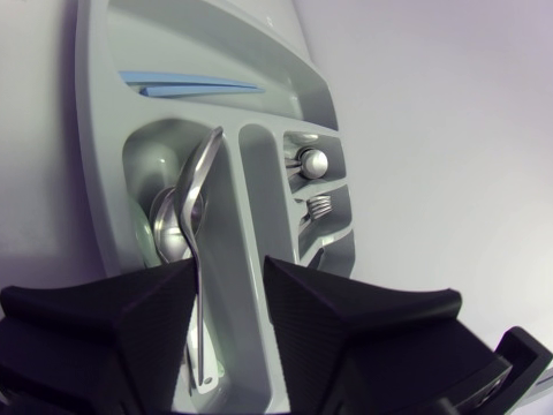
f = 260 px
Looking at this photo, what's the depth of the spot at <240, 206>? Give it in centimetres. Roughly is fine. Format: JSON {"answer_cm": 13}
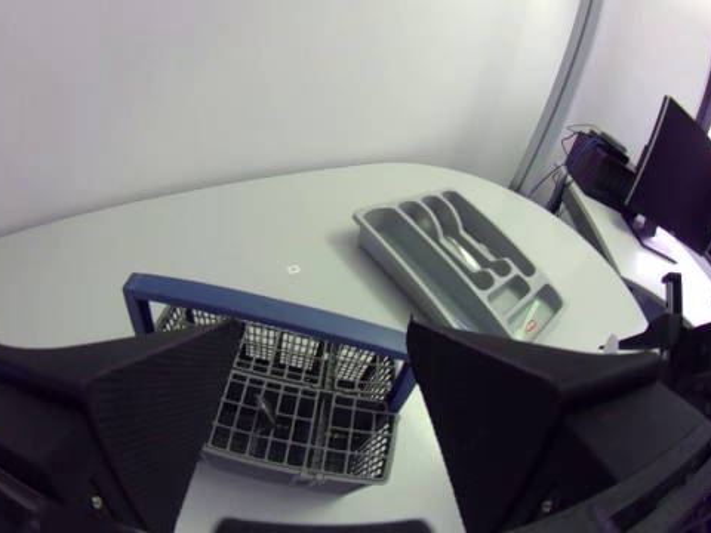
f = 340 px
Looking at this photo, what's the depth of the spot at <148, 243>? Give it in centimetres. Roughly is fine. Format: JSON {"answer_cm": 47}
